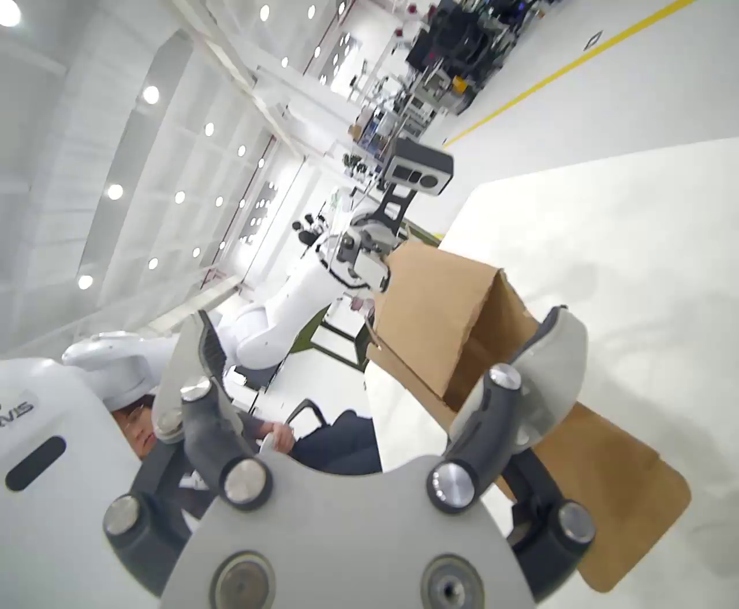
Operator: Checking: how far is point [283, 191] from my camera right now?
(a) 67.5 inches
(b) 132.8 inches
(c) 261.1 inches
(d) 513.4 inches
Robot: c
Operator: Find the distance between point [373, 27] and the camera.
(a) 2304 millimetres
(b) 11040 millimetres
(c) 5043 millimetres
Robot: c
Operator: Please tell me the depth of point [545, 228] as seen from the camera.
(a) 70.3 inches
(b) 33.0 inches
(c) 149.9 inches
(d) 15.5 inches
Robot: d
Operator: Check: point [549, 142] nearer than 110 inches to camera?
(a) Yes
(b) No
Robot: a
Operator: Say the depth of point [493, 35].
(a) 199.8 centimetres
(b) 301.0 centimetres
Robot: b
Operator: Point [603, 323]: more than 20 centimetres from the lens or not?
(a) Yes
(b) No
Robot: a
